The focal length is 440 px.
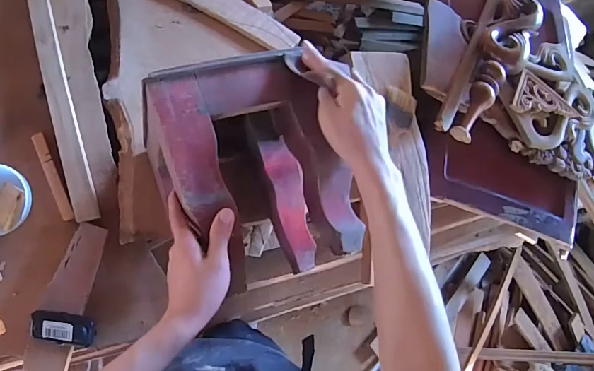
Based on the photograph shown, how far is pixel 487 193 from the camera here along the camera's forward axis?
2.758 feet

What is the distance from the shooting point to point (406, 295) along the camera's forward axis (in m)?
0.435

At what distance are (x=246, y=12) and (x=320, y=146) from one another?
0.458 metres

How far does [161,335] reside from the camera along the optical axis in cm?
42.8

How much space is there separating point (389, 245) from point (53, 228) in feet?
1.742

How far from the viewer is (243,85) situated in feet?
1.732

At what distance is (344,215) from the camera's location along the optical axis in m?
0.552

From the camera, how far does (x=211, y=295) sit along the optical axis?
0.447m

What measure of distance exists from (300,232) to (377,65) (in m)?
0.381

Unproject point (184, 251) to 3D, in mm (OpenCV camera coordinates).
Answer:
(-125, 73, 468)

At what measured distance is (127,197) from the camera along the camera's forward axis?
2.236 ft

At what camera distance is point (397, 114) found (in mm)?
813

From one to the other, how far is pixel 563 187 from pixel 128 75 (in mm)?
966

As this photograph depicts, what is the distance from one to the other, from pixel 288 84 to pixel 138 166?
12.50 inches

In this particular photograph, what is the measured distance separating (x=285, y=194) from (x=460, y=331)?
1.531 m

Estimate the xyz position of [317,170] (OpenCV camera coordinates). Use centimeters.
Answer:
(2.7, -1.9, 55.0)

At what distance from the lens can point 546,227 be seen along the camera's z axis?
86.6 centimetres

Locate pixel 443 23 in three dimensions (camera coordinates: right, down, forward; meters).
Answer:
(0.330, -0.363, 0.870)
